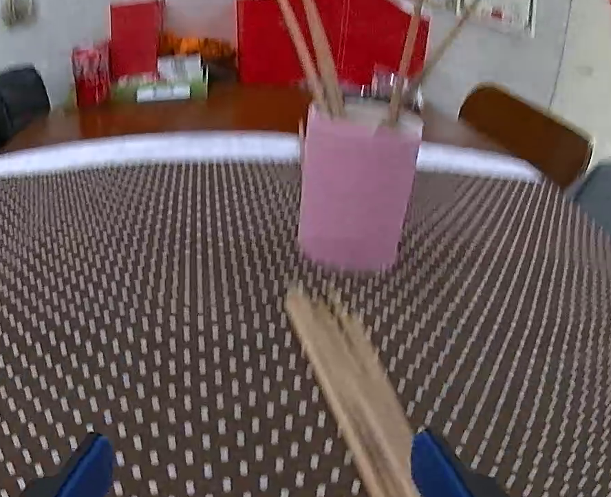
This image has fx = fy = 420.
> Taking depth into account, what's the distance between the surface at (43, 355) and the surface at (58, 437)?
That's roughly 6.2 centimeters.
> how far away is the surface at (450, 87) from the surface at (311, 157)
Best guess: 103.5 centimeters.
> is the surface at (43, 355) closer than 50 centimeters to the camera
(Y/N)
Y
> How much farther off is the surface at (311, 157) than the surface at (213, 373)?
It's 6.9 centimeters farther away.
